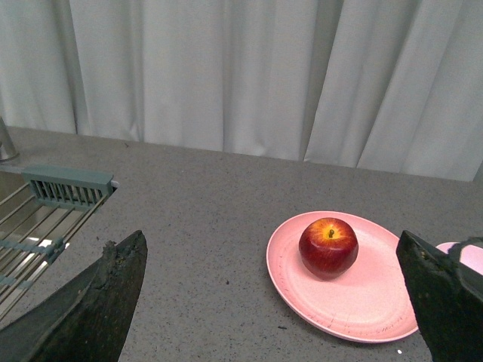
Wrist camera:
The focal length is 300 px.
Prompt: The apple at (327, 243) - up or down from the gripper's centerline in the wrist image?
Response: down

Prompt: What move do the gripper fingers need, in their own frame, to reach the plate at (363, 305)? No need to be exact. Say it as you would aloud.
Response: six inches right, then eleven inches down, then seven inches forward

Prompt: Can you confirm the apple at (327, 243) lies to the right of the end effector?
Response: yes

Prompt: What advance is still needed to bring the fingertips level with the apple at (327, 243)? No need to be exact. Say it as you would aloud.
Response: nine inches

